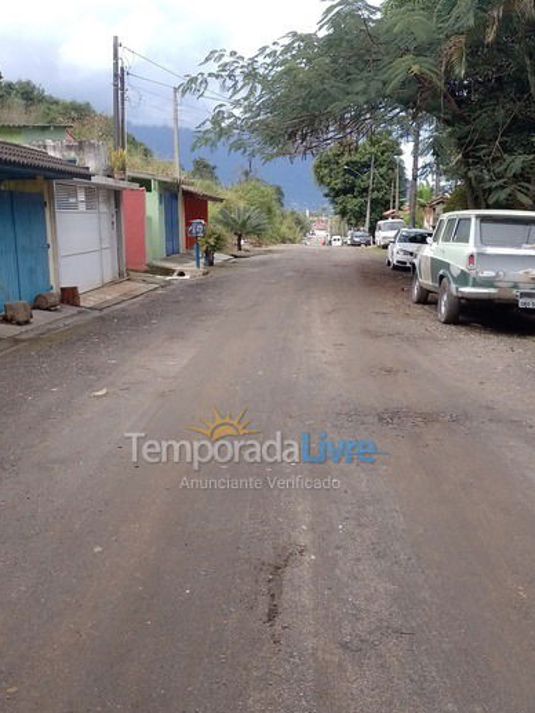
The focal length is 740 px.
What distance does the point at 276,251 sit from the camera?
138 feet

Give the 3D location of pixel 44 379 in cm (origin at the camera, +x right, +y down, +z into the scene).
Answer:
(-258, 27, 853)

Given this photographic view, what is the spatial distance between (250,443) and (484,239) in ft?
23.5

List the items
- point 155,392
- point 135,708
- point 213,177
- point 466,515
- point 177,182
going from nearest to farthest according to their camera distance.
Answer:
point 135,708
point 466,515
point 155,392
point 177,182
point 213,177

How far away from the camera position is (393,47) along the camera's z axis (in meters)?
16.7

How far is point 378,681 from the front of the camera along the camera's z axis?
9.58ft

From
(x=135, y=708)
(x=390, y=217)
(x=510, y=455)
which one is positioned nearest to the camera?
(x=135, y=708)

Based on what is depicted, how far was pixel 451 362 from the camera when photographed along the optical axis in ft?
30.8

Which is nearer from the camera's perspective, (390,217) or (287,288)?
(287,288)

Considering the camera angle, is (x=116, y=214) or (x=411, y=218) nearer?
(x=116, y=214)

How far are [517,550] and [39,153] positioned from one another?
588 inches

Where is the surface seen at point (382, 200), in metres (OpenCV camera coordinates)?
(9.42, -12.74, 61.15)

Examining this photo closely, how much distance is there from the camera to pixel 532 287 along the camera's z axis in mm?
11150

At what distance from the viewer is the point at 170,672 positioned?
295 cm

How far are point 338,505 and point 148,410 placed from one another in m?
2.78

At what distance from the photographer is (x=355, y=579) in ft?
12.2

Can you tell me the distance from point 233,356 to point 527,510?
5411 mm

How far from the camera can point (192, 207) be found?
36.8m

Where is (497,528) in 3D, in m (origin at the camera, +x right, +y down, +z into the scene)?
(1.34, 1.01, 4.31)

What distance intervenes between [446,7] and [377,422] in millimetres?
12646

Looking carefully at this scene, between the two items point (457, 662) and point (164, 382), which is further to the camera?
point (164, 382)

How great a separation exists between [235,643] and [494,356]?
754 cm

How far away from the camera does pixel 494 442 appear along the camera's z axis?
6015 mm
